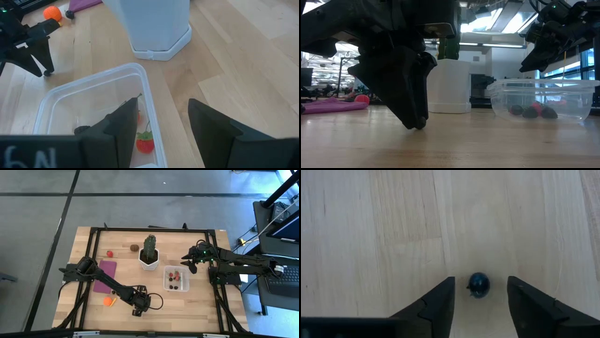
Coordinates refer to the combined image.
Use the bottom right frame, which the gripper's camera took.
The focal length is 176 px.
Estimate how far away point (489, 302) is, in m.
0.118
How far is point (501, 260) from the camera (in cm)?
11.8
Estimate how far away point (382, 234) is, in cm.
12.3
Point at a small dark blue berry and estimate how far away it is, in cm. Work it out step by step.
Pixel: (478, 285)
Edge pixels: (474, 297), (483, 273)
Size in the image = sqrt((483 - 474)^2 + (297 - 273)^2) = 26 px
Physical size ≈ 1.6 cm
Distance = focal length * physical size / size in the image = 176 * 1.6 / 26 = 10.8 cm
